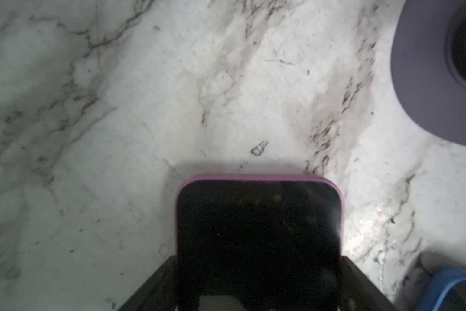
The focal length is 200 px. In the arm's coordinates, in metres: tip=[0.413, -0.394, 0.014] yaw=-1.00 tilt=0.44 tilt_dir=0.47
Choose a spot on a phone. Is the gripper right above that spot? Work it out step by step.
Phone: at (259, 225)
Spot straight below the gripper: (255, 264)
Gap right in the image ~ 0.002 m
Gap up in the image ~ 0.021 m
Image right, in the arm's axes = (cos(yaw), sin(yaw)) = (cos(-1.00), sin(-1.00)) = (0.540, -0.841)
Image up, in the arm's axes = (-sin(yaw), cos(yaw)) = (0.841, 0.540)
Move = gap right * image right + gap up * image up = 0.002 * (0.540, -0.841) + 0.021 * (0.841, 0.540) = (0.019, 0.010) m
Target = tip + move = (0.413, -0.394) + (0.019, 0.010) = (0.432, -0.384) m
Length of the move = sqrt(0.019**2 + 0.010**2) = 0.021 m
Lined up (within 0.02 m)? 0.021 >= 0.02, so no
